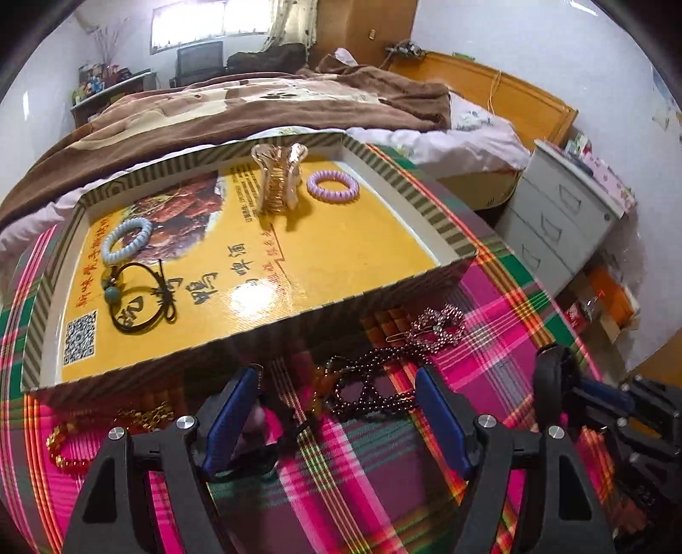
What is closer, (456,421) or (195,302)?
(456,421)

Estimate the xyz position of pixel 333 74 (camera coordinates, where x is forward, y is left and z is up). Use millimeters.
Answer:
(1213, 29, 1424)

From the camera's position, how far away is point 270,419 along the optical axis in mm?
119

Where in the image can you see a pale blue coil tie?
(126, 240)

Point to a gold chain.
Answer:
[145, 418]

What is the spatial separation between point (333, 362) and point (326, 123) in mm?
634

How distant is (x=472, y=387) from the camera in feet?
0.463

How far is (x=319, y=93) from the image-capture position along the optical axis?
0.867 metres

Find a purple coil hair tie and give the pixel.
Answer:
[333,186]

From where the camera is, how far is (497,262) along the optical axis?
21.7cm

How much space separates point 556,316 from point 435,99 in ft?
3.718

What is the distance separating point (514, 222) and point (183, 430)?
109.6cm

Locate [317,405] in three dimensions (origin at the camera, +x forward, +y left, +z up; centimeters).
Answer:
(12.7, 1.0, -5.5)

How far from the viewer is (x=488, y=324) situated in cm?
17.2

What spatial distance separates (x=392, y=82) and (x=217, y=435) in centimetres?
157.1

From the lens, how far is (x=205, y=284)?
6.22 inches

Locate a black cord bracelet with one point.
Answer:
(140, 298)

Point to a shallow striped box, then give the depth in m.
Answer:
(430, 213), 0.198 m

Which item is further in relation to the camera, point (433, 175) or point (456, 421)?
point (433, 175)

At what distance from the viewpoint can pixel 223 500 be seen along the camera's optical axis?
0.089 meters

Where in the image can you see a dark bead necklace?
(371, 384)

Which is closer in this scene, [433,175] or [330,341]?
[330,341]

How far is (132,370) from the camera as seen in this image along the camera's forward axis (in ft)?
0.301
